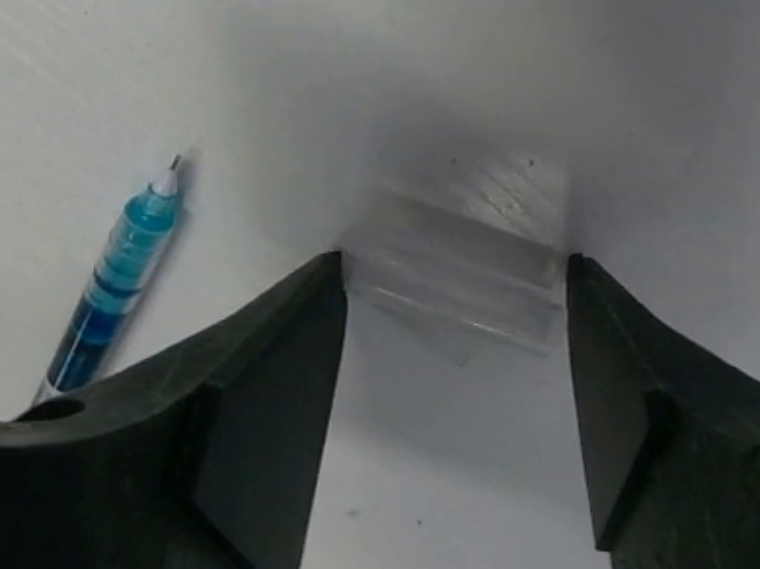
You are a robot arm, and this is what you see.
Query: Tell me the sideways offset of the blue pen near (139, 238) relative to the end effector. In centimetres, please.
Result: Something like 5.6 centimetres left.
